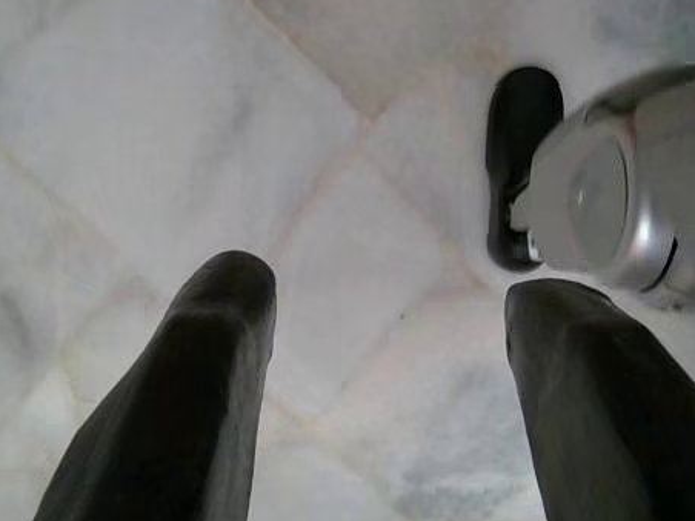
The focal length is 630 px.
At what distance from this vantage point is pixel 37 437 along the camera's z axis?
28.02 inches

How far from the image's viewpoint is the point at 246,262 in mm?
100

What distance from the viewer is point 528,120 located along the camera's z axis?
0.576m

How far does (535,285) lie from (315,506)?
25.88 inches

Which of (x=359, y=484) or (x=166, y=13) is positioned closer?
(x=166, y=13)

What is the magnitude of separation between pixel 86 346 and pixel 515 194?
479mm

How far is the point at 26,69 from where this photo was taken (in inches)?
24.84

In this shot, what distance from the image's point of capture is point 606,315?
7.9cm

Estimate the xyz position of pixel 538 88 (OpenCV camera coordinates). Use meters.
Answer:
(0.178, -0.161, 0.580)

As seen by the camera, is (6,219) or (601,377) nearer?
(601,377)

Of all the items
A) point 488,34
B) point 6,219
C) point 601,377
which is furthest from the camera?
point 6,219

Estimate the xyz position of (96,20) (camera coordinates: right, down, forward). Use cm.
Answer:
(-25.0, -23.9, 61.6)

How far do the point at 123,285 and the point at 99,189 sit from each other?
0.103 m

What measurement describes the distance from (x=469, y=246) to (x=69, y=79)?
17.24 inches

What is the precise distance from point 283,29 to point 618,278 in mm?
443

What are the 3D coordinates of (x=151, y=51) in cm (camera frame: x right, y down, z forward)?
(-19.5, -20.8, 61.8)

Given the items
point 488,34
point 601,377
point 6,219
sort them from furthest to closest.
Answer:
point 6,219
point 488,34
point 601,377

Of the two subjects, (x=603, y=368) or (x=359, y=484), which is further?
(x=359, y=484)

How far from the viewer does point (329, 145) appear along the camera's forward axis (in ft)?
2.038

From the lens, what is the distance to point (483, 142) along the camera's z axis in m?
0.609

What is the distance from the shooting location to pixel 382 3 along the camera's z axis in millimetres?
594

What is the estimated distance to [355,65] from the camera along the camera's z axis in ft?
1.987

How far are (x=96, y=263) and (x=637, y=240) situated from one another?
56.2 centimetres
